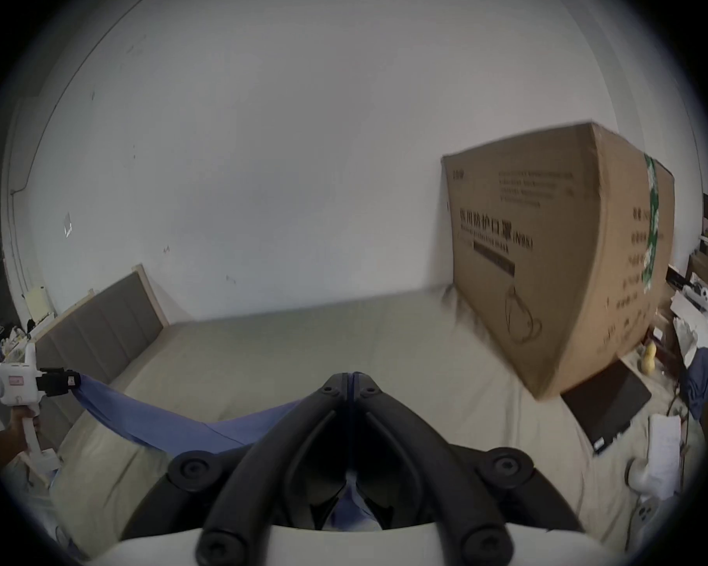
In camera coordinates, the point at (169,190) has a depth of 702 millimeters.
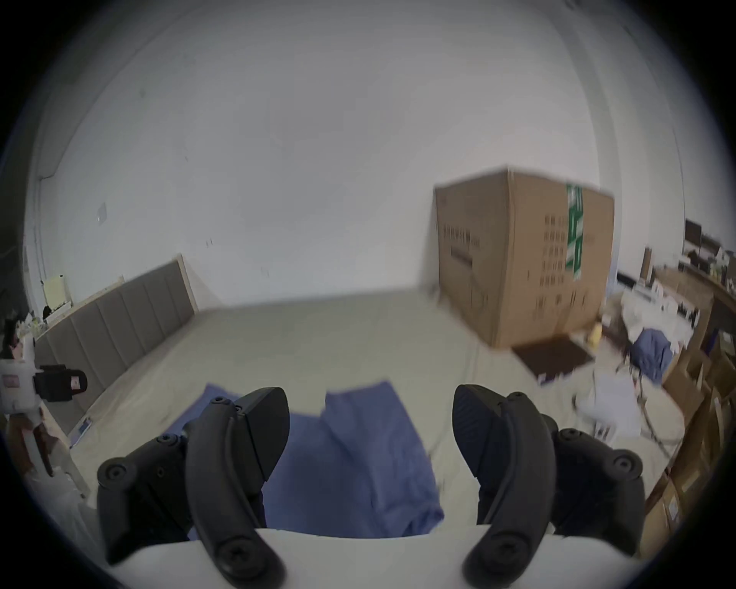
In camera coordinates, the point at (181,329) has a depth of 913 millimeters.
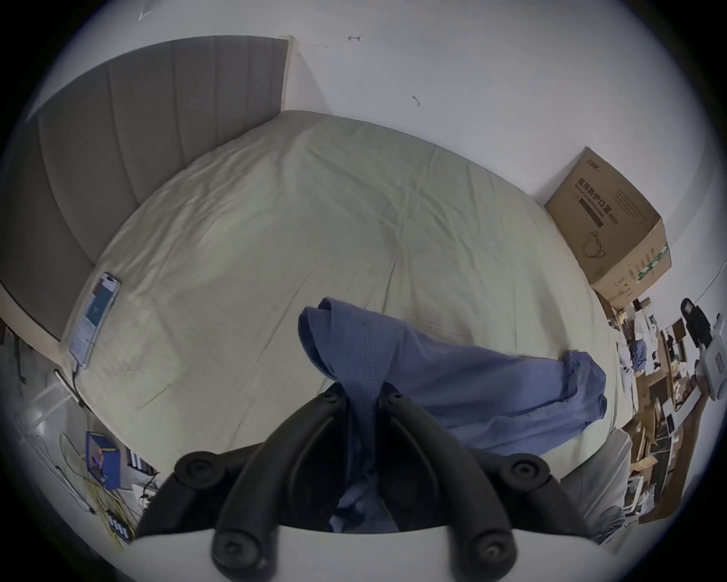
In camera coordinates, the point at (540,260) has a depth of 485 millimeters.
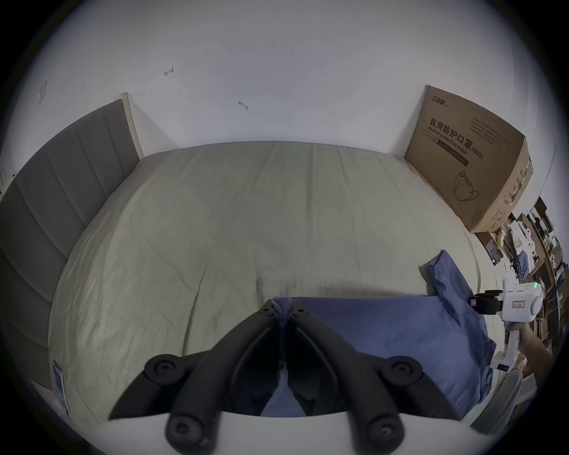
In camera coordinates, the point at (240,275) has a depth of 271 millimeters.
